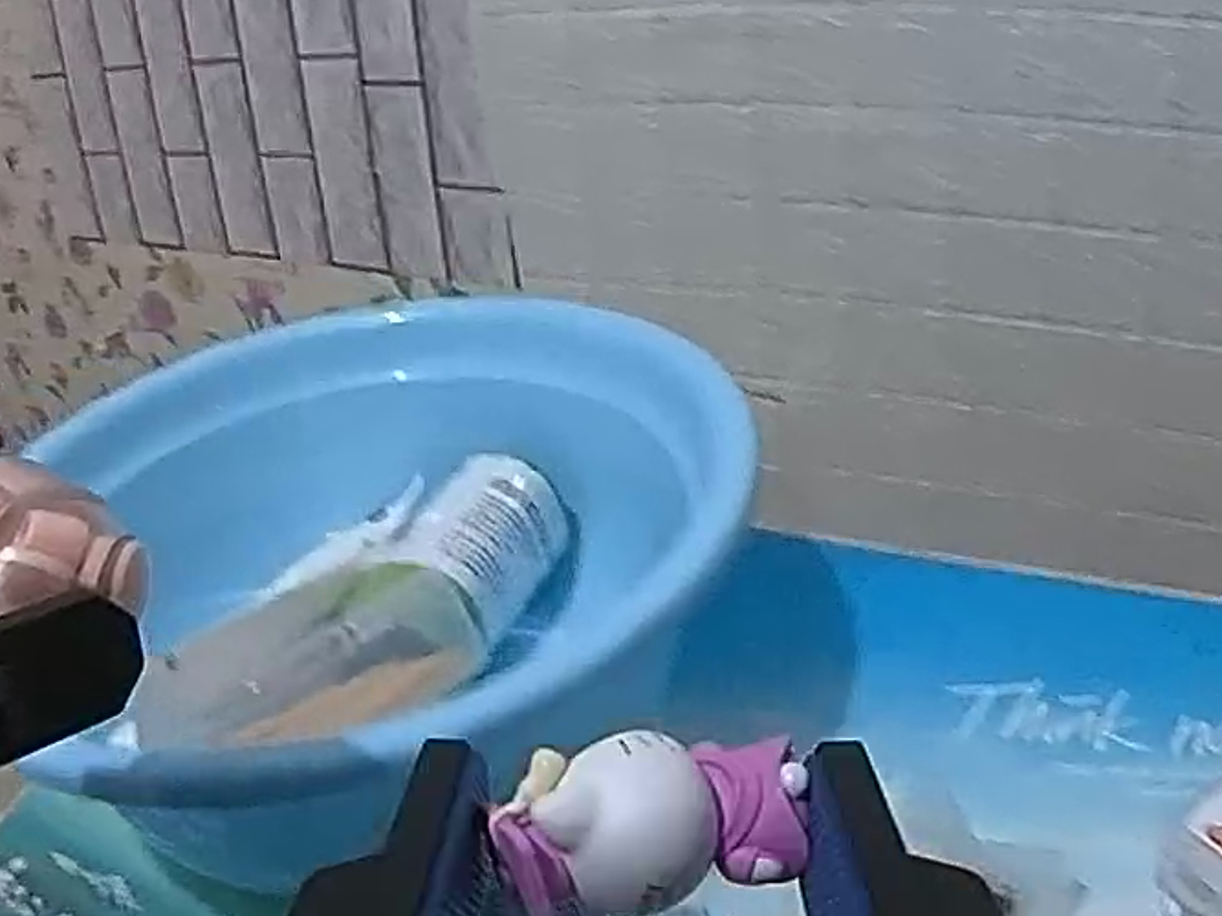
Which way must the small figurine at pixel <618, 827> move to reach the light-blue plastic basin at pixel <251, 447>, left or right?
left
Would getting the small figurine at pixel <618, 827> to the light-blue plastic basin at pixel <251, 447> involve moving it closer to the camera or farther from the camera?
farther
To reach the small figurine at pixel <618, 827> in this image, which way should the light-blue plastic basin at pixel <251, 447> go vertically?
down
